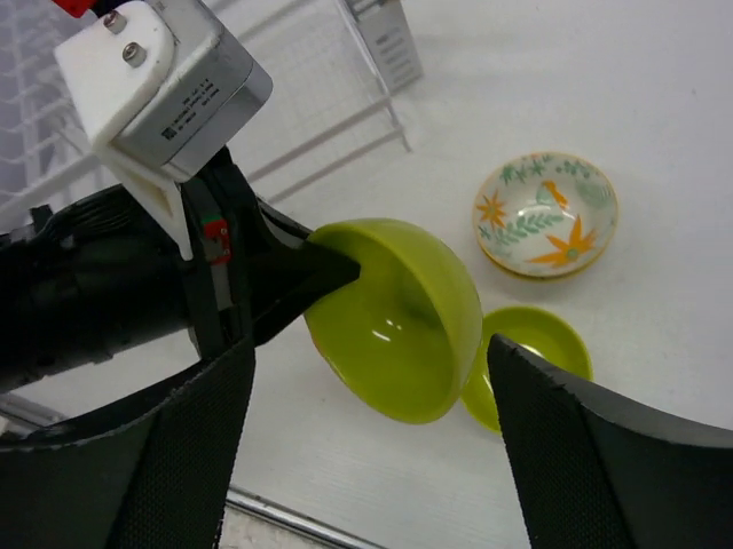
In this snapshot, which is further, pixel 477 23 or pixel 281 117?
pixel 281 117

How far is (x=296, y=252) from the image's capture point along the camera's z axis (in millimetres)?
202

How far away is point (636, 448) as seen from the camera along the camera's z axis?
0.07 m

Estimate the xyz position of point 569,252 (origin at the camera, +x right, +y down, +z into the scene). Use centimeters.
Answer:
(17.8, -2.7, 41.3)

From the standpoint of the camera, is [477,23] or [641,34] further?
[477,23]

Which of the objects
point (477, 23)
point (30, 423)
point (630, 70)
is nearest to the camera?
point (630, 70)

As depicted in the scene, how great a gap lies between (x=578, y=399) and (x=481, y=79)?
1.669 feet

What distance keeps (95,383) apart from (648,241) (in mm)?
663

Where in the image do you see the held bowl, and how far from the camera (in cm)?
[395, 321], 27.6 cm

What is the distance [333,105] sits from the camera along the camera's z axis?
1.896 feet

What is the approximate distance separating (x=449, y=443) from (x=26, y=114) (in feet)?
2.69

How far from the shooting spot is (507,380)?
13.0 cm

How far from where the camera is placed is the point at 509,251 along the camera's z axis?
1.406 ft

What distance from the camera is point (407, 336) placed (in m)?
0.27

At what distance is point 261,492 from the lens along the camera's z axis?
47.2 cm

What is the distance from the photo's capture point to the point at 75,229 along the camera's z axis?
0.544ft

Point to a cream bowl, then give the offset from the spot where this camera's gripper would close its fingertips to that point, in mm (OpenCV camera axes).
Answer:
(546, 213), offset (167, -84, 284)

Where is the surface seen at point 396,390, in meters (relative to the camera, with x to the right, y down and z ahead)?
(0.012, 0.064, 0.262)

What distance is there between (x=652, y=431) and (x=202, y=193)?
0.494 ft
